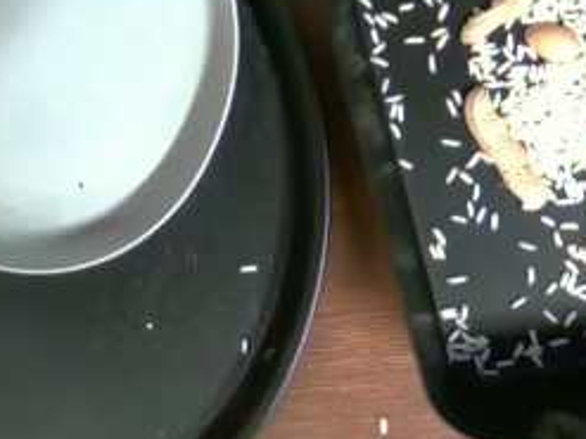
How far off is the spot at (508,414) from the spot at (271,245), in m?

about 0.11 m

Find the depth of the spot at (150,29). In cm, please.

about 31 cm

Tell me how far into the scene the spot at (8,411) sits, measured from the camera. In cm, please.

about 35 cm

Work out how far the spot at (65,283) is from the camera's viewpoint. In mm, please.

about 337 mm

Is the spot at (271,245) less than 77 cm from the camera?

yes

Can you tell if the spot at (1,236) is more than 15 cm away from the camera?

yes

